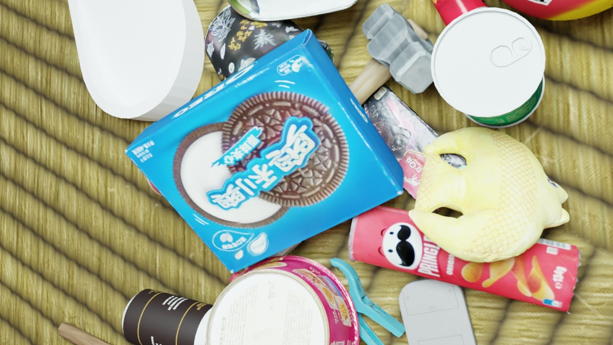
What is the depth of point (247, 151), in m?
0.587
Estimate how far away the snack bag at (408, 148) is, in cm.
66.5
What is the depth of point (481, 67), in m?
0.523
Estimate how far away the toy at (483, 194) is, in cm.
57.9
